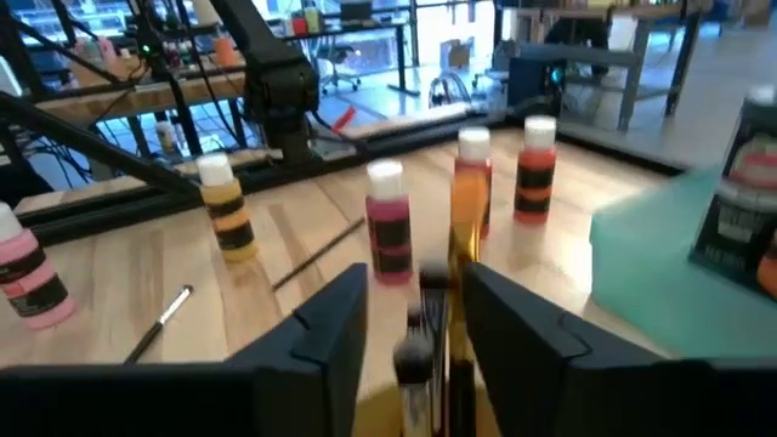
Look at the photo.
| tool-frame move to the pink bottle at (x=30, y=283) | 11 inches to the left / 4 inches down / 6 inches forward. |
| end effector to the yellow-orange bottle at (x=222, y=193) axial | 9 inches. |
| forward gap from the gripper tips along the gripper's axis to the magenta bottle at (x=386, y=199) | 7 inches. |
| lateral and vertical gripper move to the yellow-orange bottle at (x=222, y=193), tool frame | 6 inches to the left / 2 inches down. |
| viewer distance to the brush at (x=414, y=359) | 4 inches. |
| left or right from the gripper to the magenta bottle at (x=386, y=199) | Left. |
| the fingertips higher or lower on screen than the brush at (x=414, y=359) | Higher. |
